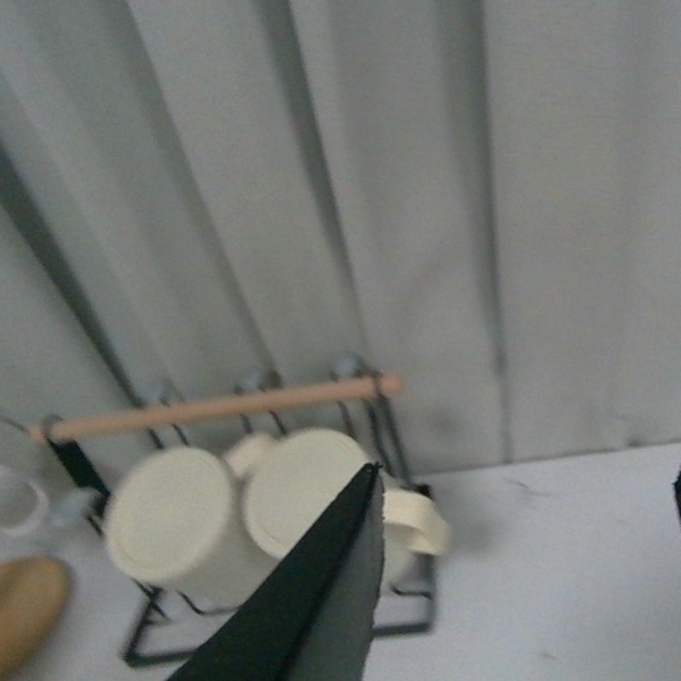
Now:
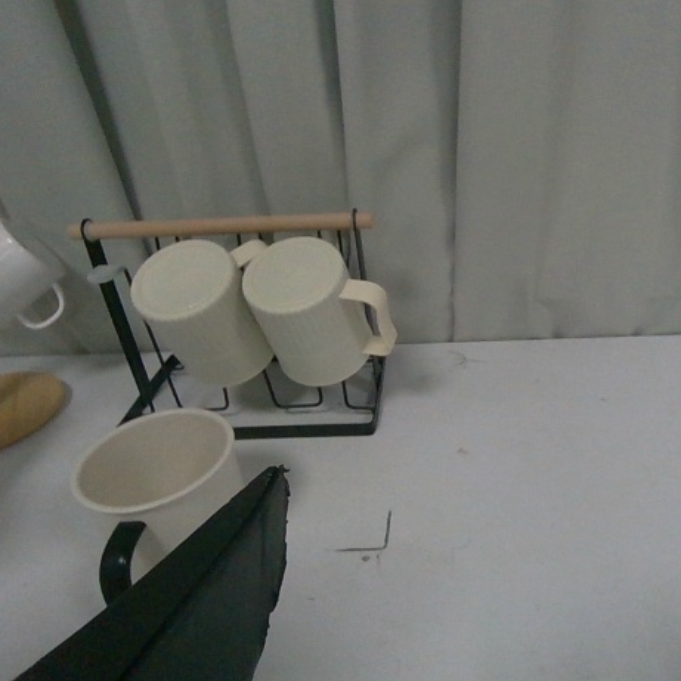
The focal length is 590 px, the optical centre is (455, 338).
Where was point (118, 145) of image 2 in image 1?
[82, 304]
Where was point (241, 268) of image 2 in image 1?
[241, 482]
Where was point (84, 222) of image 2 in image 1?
[49, 421]
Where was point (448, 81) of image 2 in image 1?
[478, 190]
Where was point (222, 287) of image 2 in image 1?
[218, 522]
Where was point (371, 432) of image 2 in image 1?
[429, 628]
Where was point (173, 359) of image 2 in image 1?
hidden
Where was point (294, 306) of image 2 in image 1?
hidden
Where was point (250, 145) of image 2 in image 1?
[237, 292]
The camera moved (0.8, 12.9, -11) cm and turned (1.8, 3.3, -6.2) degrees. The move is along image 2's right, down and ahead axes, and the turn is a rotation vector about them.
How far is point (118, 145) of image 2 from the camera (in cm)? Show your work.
Same point in image 1: (82, 304)
Lens distortion: small
With the camera's turn undone = (82, 304) rotated by (-1.8, -3.3, 6.2) degrees = (39, 278)
Parallax in y = 278 - 145 = 133 px
Pixels from centre = 278 - 338 = -60 px
Depth = (focal length * move down - pixels from centre * move ahead) / parallax = (590 * 12.9 - (-60) * (-11)) / 133 = (7611 - 660) / 133 = 6951 / 133 = 52.3 cm
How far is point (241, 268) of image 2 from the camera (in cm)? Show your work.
Same point in image 1: (241, 482)
Lens distortion: small
With the camera's turn undone = (241, 482) rotated by (-1.8, -3.3, 6.2) degrees = (184, 479)
Parallax in y = 479 - 268 = 211 px
Pixels from centre = 479 - 338 = 141 px
Depth = (focal length * move down - pixels from centre * move ahead) / parallax = (590 * 12.9 - 141 * (-11)) / 211 = (7611 - (-1551)) / 211 = 9162 / 211 = 43.4 cm
